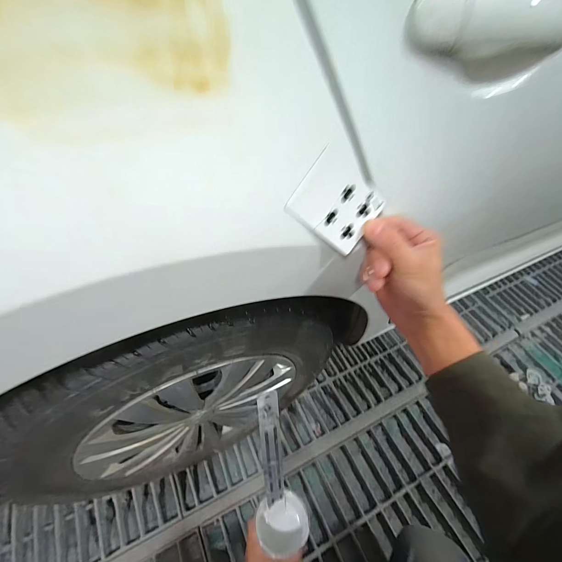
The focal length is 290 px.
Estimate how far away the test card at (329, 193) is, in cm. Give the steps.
Edges: (350, 146), (295, 219)
True span: about 7.4 cm
Span in pixels = sqrt((350 - 295)^2 + (219 - 146)^2) = 91 px
Depth = focal length * true span / span in pixels = 290 * 7.4 / 91 = 23.6 cm
